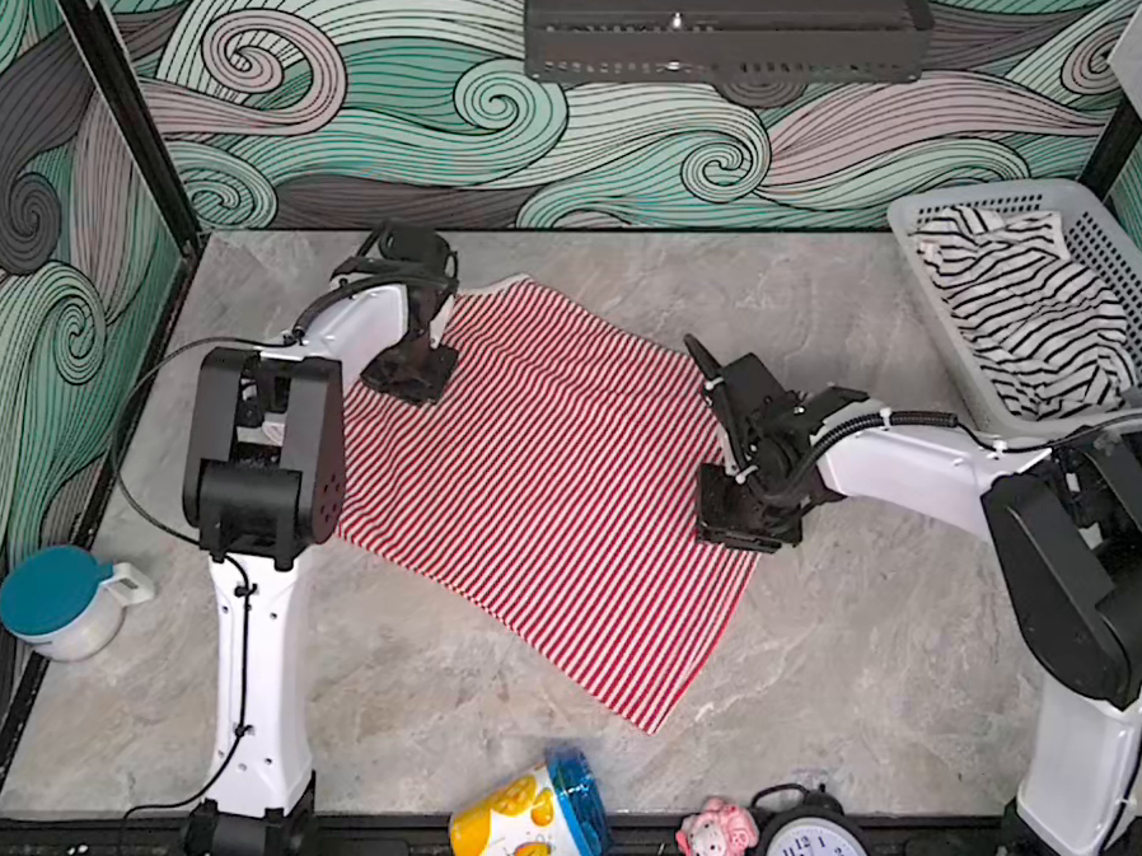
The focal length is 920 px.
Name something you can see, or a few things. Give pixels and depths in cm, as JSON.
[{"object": "black white zebra tank top", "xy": [1047, 331], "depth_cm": 107.8}, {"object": "pink plush toy", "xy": [716, 843], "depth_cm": 73.4}]
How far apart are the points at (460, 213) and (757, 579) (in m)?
0.611
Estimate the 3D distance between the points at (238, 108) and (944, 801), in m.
1.052
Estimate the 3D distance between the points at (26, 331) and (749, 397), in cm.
71.9
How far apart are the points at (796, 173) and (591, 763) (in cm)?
74.8
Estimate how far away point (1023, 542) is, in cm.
50.5
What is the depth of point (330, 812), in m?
0.795
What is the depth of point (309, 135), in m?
1.146
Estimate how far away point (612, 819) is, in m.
0.796
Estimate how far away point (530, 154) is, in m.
1.184
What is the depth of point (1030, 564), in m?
0.508
